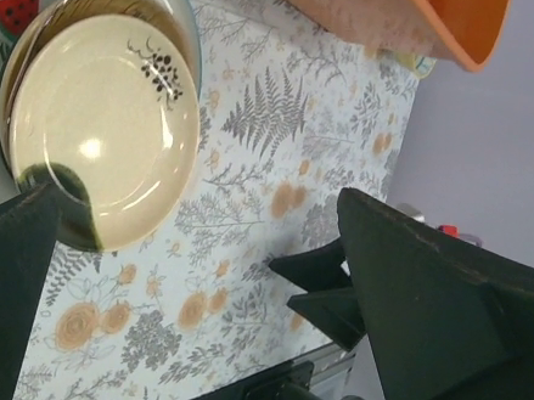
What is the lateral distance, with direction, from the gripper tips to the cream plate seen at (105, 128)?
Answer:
Left 6.3 centimetres.
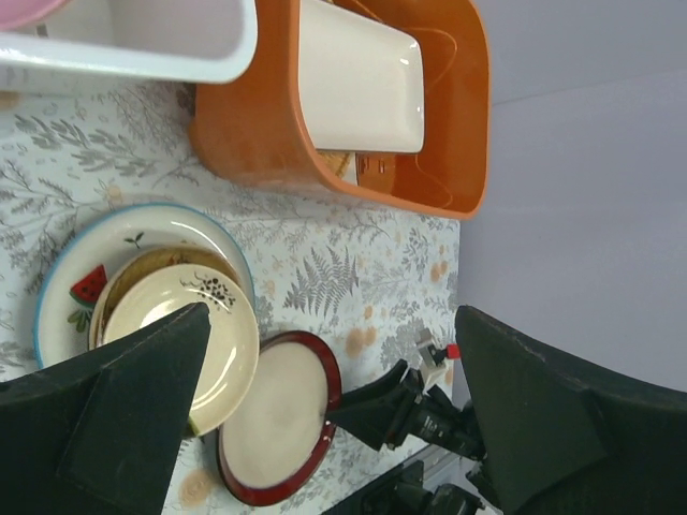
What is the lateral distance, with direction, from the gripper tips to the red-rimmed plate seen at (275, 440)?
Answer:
Left 7.3 centimetres.
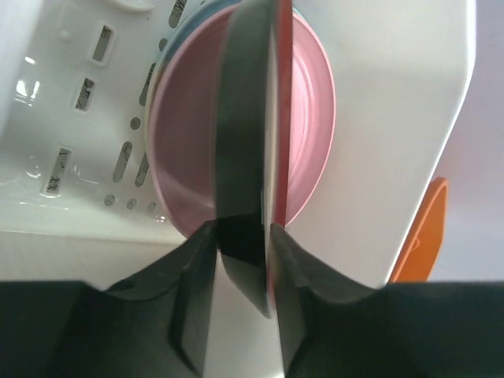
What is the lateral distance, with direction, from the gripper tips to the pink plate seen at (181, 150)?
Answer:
Left 4.3 centimetres.
